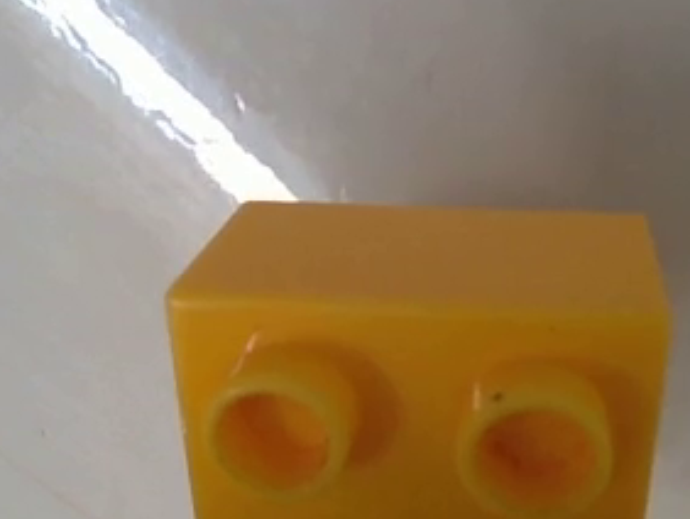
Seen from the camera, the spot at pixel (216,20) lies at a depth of 0.120 metres.
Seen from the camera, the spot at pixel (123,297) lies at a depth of 0.137 metres.
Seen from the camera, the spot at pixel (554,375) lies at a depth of 0.064 metres.
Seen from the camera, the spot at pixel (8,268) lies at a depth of 0.139 metres.
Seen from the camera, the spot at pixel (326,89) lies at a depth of 0.120 metres.
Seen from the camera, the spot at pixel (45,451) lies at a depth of 0.150 metres.
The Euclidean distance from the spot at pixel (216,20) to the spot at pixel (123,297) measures 0.041 metres.
